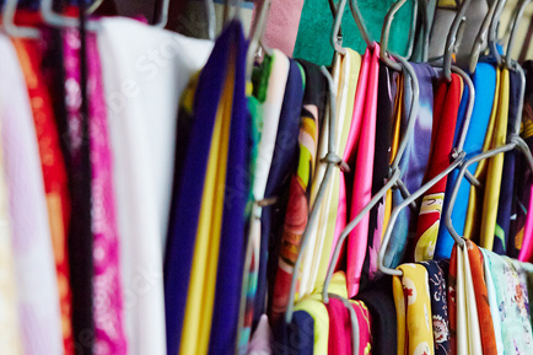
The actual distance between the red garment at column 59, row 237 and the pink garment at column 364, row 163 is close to 9.9in.
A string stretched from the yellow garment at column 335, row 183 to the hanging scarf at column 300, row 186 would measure 1.2in.
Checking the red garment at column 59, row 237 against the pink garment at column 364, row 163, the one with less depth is the red garment.
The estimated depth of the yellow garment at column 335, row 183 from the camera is 37.2in.
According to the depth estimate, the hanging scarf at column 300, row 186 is 36.7in from the camera.
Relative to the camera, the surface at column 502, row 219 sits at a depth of 41.7in.
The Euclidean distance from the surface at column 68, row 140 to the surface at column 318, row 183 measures 7.7in.
